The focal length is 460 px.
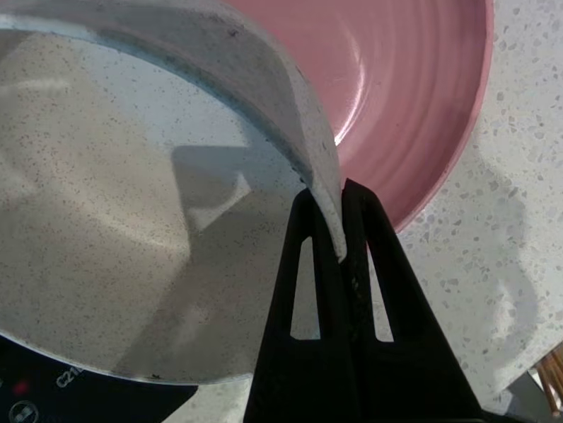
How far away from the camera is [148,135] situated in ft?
0.564

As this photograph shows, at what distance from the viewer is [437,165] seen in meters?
0.179

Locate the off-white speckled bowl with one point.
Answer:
(49, 195)

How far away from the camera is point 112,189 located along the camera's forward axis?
0.588ft

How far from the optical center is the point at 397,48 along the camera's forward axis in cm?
19.9

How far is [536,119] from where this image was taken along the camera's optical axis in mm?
213

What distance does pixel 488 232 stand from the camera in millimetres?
218

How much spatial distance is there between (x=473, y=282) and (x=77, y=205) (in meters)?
0.180

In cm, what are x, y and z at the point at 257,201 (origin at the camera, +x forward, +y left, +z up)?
(17.8, 0.9, 0.4)

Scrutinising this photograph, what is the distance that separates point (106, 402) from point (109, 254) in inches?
3.34

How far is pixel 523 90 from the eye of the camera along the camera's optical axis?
21.1cm

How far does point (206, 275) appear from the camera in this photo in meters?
0.183

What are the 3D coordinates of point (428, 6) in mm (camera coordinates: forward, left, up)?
(185, -59, 82)

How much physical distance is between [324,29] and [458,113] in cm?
7.1

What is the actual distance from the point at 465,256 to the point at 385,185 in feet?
0.202

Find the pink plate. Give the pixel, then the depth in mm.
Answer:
(403, 68), 198 mm
